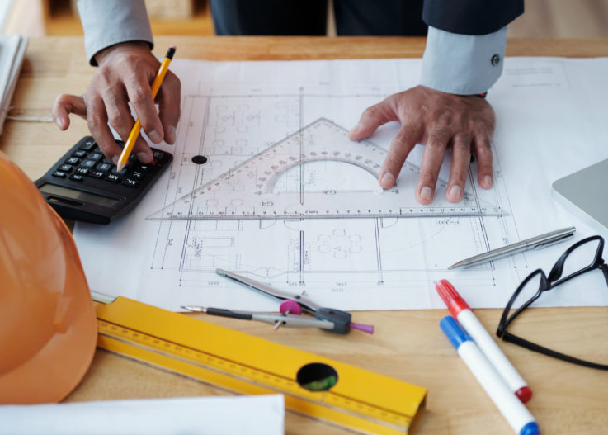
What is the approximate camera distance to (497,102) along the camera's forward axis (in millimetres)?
1029

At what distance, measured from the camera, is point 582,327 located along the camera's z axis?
67 centimetres

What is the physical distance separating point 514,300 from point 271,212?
0.34 meters

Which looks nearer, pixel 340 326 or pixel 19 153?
pixel 340 326

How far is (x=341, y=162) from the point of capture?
91 centimetres

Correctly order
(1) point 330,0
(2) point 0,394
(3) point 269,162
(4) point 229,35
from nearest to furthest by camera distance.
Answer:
(2) point 0,394 → (3) point 269,162 → (4) point 229,35 → (1) point 330,0

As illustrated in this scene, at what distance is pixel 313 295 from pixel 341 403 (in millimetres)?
170

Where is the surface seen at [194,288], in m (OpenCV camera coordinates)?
(-0.14, 0.09, 0.72)

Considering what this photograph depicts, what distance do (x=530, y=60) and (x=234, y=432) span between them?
3.00 ft

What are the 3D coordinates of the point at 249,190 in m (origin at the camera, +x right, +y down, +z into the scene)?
(-0.08, -0.04, 0.86)

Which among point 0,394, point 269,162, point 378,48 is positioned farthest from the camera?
point 378,48

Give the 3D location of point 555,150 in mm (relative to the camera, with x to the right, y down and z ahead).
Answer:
(400, -106, 922)

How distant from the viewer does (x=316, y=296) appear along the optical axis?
27.8 inches

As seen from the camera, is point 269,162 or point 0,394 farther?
point 269,162

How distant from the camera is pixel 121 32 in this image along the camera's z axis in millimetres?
1004

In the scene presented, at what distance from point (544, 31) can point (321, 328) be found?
200cm

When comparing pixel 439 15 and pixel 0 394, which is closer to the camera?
pixel 0 394

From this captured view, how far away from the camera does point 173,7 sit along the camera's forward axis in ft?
7.91

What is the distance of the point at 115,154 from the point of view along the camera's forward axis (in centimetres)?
86

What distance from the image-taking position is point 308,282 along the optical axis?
73 centimetres

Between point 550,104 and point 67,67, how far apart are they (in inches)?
35.2

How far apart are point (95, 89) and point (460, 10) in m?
0.60

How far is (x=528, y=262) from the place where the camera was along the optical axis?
0.75m
